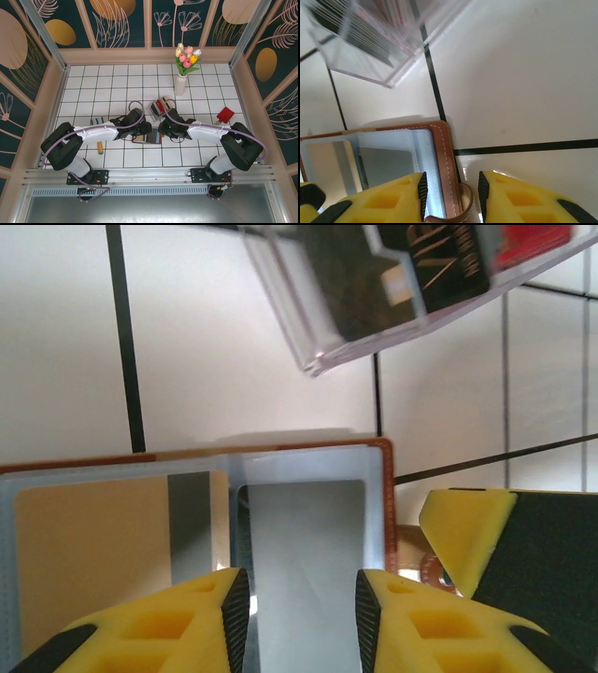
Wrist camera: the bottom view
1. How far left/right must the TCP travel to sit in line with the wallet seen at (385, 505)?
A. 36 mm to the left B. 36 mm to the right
B.
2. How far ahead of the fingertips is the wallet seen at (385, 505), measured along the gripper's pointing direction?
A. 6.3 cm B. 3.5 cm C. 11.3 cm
A.
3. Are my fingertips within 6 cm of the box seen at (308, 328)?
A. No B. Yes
A.
